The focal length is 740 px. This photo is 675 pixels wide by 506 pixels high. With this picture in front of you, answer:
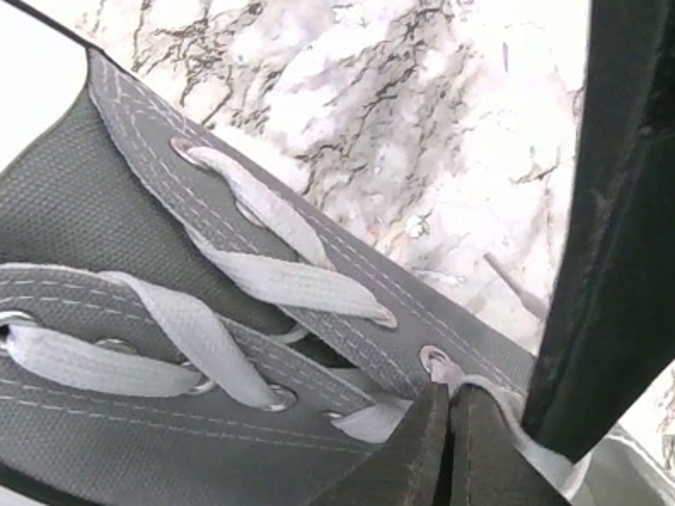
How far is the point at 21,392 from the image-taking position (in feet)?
0.464

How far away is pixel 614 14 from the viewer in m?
0.096

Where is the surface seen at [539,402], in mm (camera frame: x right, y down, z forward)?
(33, 24, 116)

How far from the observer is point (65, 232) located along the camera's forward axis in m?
0.141

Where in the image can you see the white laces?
(275, 278)

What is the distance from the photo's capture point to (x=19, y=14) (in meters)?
0.150

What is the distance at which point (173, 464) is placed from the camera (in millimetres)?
153

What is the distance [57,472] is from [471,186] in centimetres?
15.7

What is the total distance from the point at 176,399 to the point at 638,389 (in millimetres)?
88

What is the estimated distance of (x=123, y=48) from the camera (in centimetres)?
20.3

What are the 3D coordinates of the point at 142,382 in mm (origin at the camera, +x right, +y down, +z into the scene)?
(-35, 24, 146)

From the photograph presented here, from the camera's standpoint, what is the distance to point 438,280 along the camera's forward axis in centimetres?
23.7

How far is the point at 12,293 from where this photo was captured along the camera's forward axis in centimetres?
13.7

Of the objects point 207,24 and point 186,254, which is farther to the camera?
point 207,24

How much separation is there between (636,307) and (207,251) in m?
0.080

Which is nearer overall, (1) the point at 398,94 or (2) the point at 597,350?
(2) the point at 597,350

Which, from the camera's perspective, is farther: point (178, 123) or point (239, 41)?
point (239, 41)

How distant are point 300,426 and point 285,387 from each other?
1.1 centimetres
